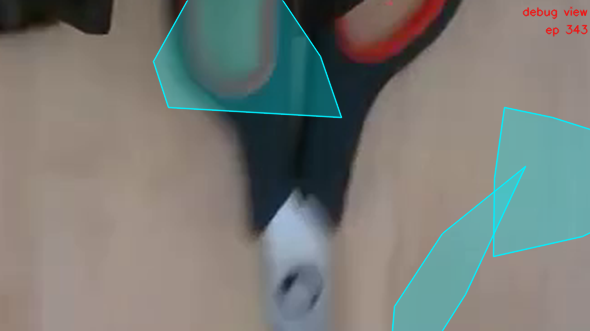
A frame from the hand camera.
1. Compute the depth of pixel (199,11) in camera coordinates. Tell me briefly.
The distance from the camera to pixel (199,11) is 5.9 inches.
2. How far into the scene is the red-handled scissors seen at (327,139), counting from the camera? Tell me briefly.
The camera sees the red-handled scissors seen at (327,139) at a depth of 6.3 inches.
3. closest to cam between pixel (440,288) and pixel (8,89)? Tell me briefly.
Checking pixel (440,288) against pixel (8,89), the one with less depth is pixel (8,89).
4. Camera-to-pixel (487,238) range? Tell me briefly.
Pixel (487,238) is at a depth of 7.0 inches.
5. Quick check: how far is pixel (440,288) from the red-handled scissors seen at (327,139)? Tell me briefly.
The distance separating pixel (440,288) and the red-handled scissors seen at (327,139) is roughly 2.3 inches.
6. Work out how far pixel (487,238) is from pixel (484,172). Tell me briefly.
A string stretched from pixel (487,238) to pixel (484,172) would measure 0.8 inches.
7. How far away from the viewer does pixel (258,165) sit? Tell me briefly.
Pixel (258,165) sits 6.2 inches from the camera.
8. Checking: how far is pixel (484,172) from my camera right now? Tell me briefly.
Measured from the camera, pixel (484,172) is 6.8 inches away.
